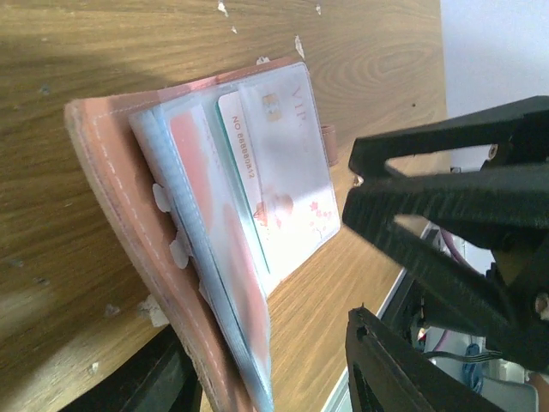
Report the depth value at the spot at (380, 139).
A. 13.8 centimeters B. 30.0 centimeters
A
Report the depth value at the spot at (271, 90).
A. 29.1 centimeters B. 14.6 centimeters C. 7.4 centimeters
B
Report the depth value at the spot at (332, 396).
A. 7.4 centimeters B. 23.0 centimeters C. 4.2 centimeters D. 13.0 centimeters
B
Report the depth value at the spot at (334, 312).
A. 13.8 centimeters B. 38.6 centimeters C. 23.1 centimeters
C
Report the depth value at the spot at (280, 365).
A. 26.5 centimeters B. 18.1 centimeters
B
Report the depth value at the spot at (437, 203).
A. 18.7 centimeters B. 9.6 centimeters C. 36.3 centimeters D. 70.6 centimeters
B
